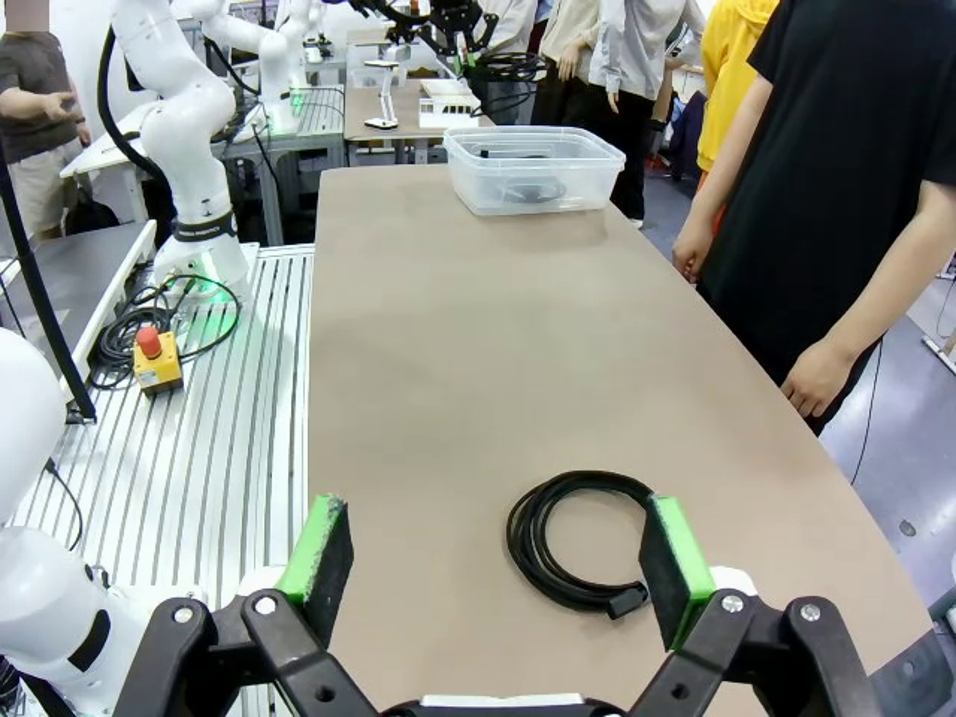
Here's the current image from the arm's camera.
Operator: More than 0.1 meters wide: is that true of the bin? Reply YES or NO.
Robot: YES.
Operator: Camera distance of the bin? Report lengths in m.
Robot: 0.905
